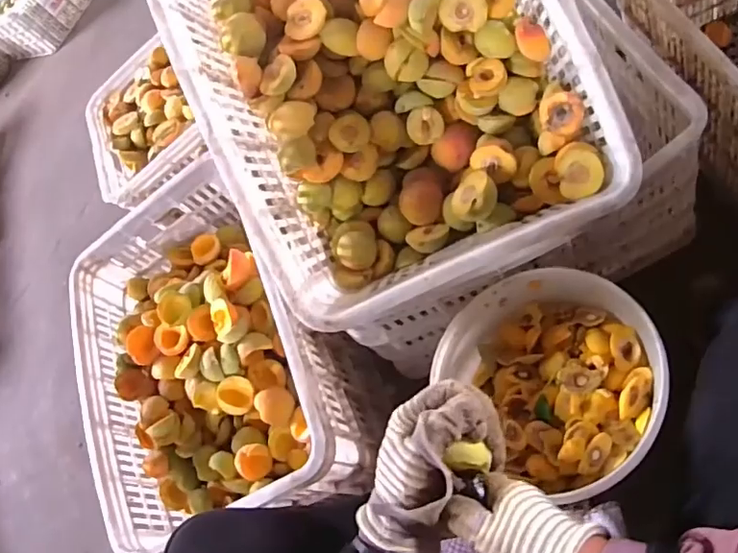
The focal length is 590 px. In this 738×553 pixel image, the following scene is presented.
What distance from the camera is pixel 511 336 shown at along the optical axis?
2.241 ft

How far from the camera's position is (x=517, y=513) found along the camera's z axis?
1.148ft

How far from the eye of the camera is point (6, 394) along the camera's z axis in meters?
1.31

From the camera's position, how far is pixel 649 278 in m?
1.11

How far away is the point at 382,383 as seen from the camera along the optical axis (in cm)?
88.8

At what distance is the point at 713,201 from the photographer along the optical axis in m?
0.83

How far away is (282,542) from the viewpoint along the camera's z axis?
475 mm

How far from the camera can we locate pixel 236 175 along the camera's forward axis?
0.55 meters

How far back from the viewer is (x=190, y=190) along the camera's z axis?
893 mm

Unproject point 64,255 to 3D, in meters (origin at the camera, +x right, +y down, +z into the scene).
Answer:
(-0.785, -0.060, 1.380)
